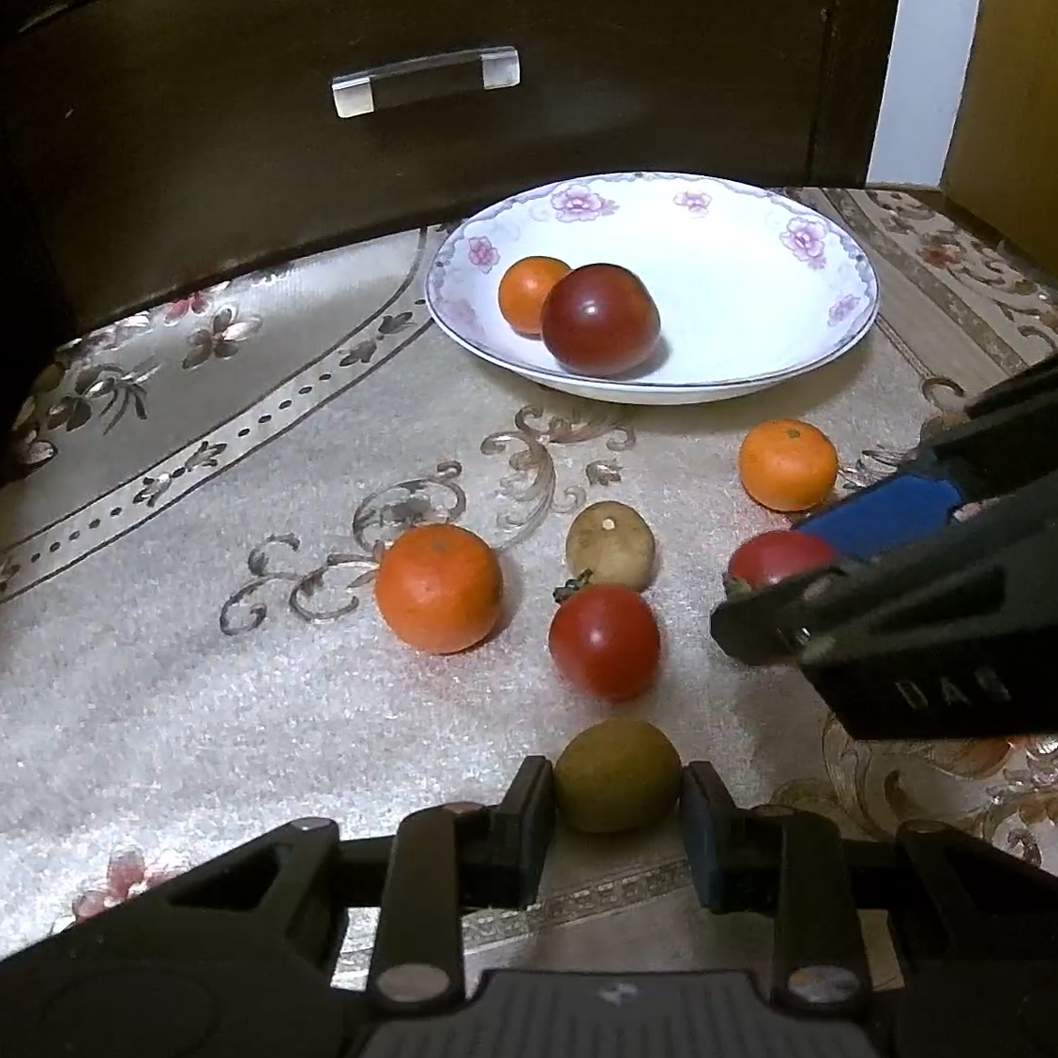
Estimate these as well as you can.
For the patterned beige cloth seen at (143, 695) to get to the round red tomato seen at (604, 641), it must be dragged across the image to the right.
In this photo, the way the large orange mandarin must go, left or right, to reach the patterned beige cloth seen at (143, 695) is left.
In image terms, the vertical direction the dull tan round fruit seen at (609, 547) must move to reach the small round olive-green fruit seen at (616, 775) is down.
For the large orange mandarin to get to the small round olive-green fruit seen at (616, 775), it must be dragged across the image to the right.
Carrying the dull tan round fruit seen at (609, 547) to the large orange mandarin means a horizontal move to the left in the frame.
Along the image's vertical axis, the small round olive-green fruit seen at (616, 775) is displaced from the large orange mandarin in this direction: down.
